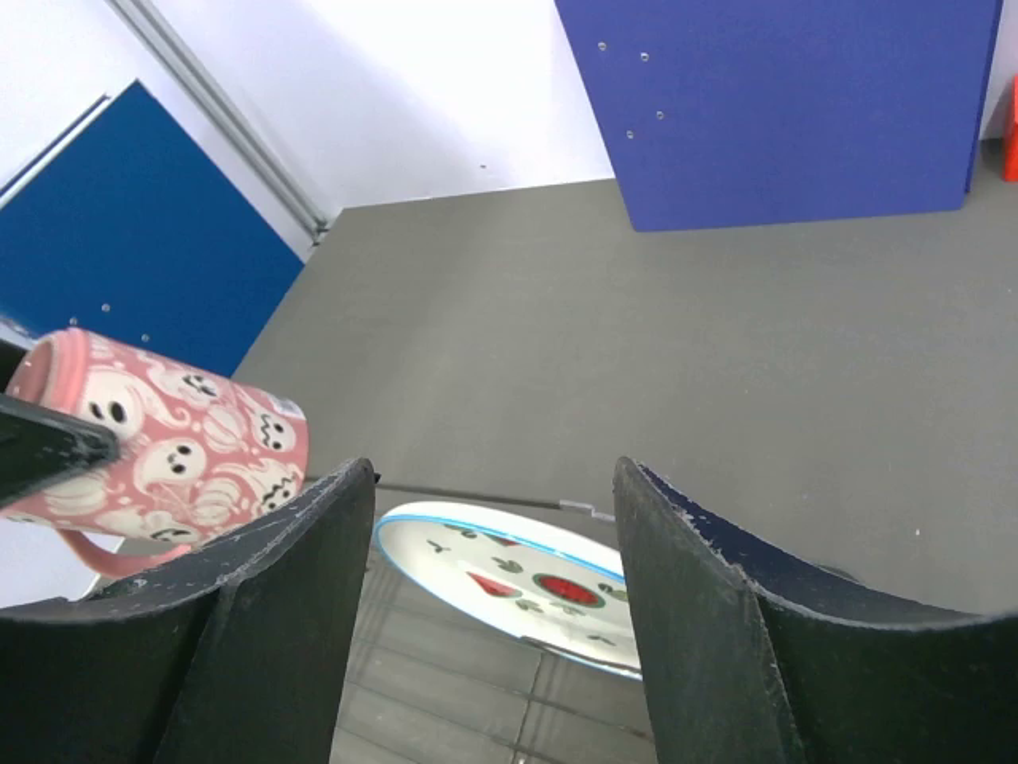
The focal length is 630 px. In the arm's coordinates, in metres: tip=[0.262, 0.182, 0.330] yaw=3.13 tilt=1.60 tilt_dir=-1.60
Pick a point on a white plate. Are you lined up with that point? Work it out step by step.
White plate: pixel (538, 581)
Spot straight below the gripper: (712, 744)
Error right in the picture ≈ -0.060 m
Error up in the picture ≈ 0.062 m
Picture right, in the arm's axes = (cos(yaw), sin(yaw)) = (cos(3.13), sin(3.13)) = (-1.000, 0.012)
Picture up, in the arm's axes = (-sin(yaw), cos(yaw)) = (-0.012, -1.000)
Move = error right × picture right + error up × picture up = -0.060 × (-1.000, 0.012) + 0.062 × (-0.012, -1.000) = (0.059, -0.063) m
New position = tip + move = (0.262, 0.182) + (0.059, -0.063) = (0.321, 0.119) m
Length of the move = √(0.059² + (-0.063)²) = 0.086 m
Lined up (within 0.02 m)? 0.086 ≥ 0.02, so no
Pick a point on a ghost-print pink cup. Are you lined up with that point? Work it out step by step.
Ghost-print pink cup: pixel (213, 449)
Spot straight below the gripper: (712, 744)
Error right in the picture ≈ -0.161 m
Error up in the picture ≈ 0.083 m
Picture right, in the arm's axes = (cos(yaw), sin(yaw)) = (cos(3.13), sin(3.13)) = (-1.000, 0.012)
Picture up, in the arm's axes = (-sin(yaw), cos(yaw)) = (-0.012, -1.000)
Move = error right × picture right + error up × picture up = -0.161 × (-1.000, 0.012) + 0.083 × (-0.012, -1.000) = (0.160, -0.085) m
New position = tip + move = (0.262, 0.182) + (0.160, -0.085) = (0.422, 0.097) m
Length of the move = √(0.160² + (-0.085)²) = 0.181 m
Lined up (within 0.02 m)? 0.181 ≥ 0.02, so no
